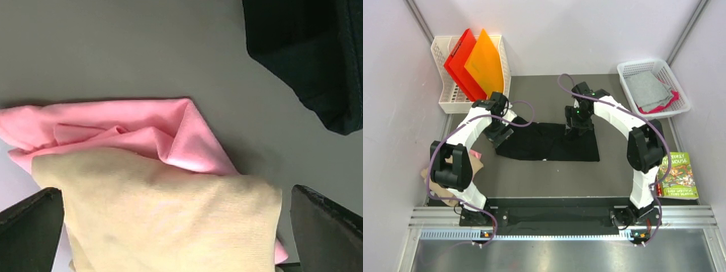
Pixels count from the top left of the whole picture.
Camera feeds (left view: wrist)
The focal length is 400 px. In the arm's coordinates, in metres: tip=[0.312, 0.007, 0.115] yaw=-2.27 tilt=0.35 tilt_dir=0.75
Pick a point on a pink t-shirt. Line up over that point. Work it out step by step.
Pink t-shirt: pixel (117, 129)
Going straight down, the gripper lands at: (239, 51)
Offset right in the image ≈ -0.078 m
Offset up in the image ≈ -0.076 m
Image right, in the arm's axes = (cos(yaw), sin(yaw)) = (cos(-2.27), sin(-2.27)) = (-0.644, -0.765)
Image up, in the arm's axes = (-sin(yaw), cos(yaw)) = (0.765, -0.644)
Move = offset right × image right + offset up × image up = -0.078 × (-0.644, -0.765) + (-0.076) × (0.765, -0.644) = (-0.008, 0.109) m
New position = tip + move = (0.312, 0.007) + (-0.008, 0.109) = (0.304, 0.116) m
Distance to move = √((-0.008)² + 0.109²) = 0.109 m
Lined up before moving (within 0.02 m)? 0.109 ≥ 0.02, so no
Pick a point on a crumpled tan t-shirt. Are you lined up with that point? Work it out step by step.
Crumpled tan t-shirt: pixel (167, 241)
Going straight down, the gripper lands at: (239, 51)
Offset right in the image ≈ -0.023 m
Offset up in the image ≈ -0.121 m
Image right, in the arm's axes = (cos(yaw), sin(yaw)) = (cos(-2.27), sin(-2.27)) = (-0.644, -0.765)
Image up, in the arm's axes = (-sin(yaw), cos(yaw)) = (0.765, -0.644)
Move = offset right × image right + offset up × image up = -0.023 × (-0.644, -0.765) + (-0.121) × (0.765, -0.644) = (-0.078, 0.096) m
New position = tip + move = (0.312, 0.007) + (-0.078, 0.096) = (0.234, 0.103) m
Distance to move = √((-0.078)² + 0.096²) = 0.124 m
Lined up (within 0.02 m)? 0.124 ≥ 0.02, so no
